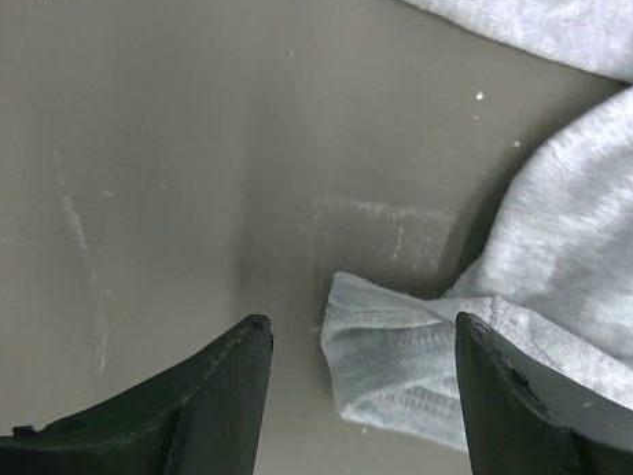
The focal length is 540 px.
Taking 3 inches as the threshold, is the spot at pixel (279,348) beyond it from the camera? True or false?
True
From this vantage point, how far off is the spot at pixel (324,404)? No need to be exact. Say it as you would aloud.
Seven inches
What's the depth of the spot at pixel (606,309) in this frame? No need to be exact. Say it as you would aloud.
Six inches
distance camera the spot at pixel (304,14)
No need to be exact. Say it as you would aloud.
Six inches
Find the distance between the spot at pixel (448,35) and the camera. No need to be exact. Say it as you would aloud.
Seven inches
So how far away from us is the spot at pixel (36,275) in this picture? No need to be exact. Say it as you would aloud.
Six inches
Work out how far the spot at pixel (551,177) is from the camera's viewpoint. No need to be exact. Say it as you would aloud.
Seven inches
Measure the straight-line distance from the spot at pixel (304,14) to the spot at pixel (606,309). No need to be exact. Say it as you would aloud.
Five inches
